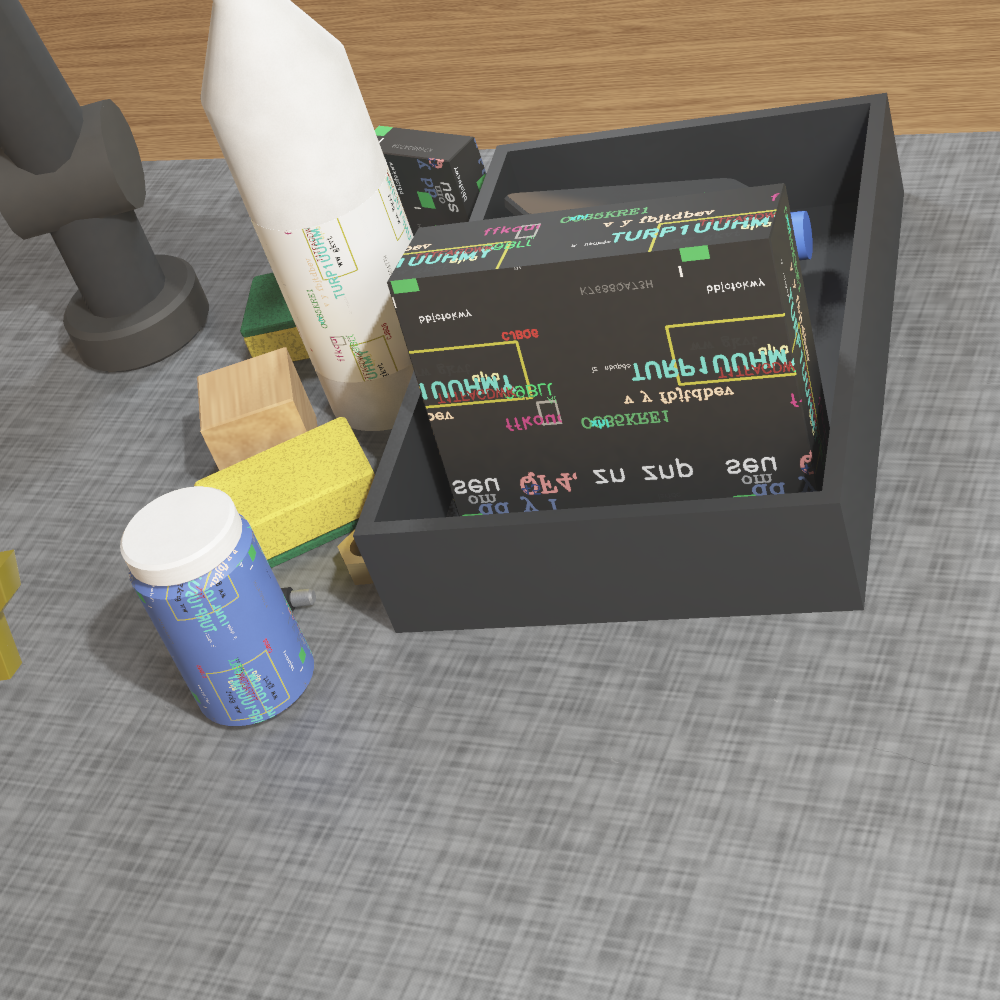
Query: Compute the depth of the sponge near column 300, row 490 in camera coordinates. Measure in centimeters.
Result: 115.1
Query: Based on this photo, what's the distance between the sponge near column 300, row 490 and the cube near column 252, row 407 in centimeters?
Result: 7.0
Query: Does pixel column 317, row 17 lie farther from the camera than the jar near column 217, row 606? Reply YES or NO.
Result: YES
Query: Work out how far pixel column 241, row 71 is from the camera's viewpoint. Measure in centimeters.
Result: 108.5
Query: Which sits in front relative to the camera, pixel column 940, row 698 or the cube near column 252, row 407?
Result: pixel column 940, row 698
